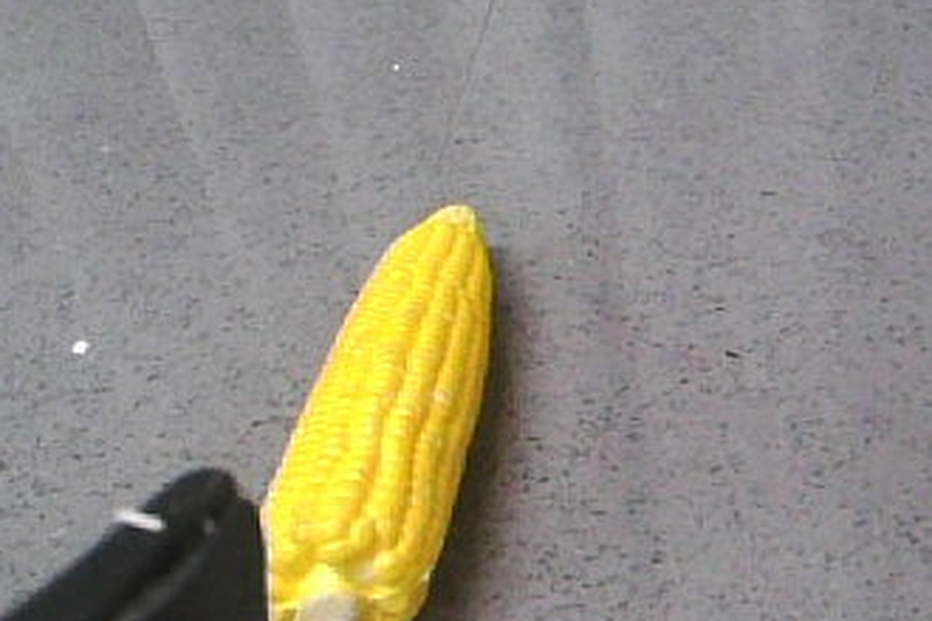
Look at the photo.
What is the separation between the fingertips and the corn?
24.8 cm.

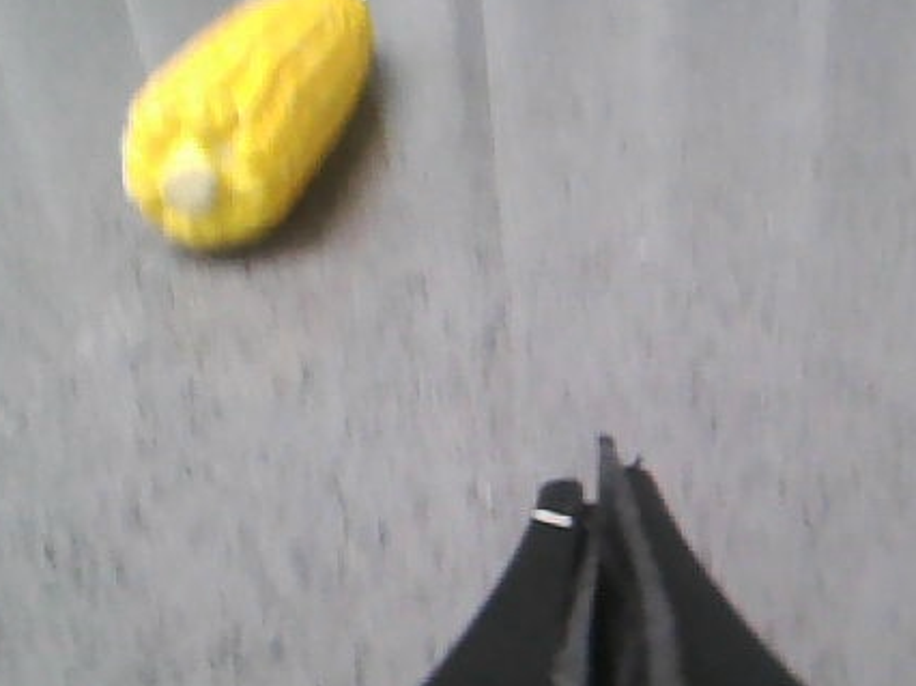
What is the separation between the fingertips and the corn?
21.2 cm.

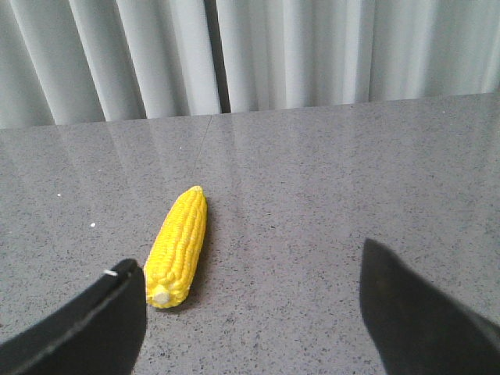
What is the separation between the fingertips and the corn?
25.6 cm.

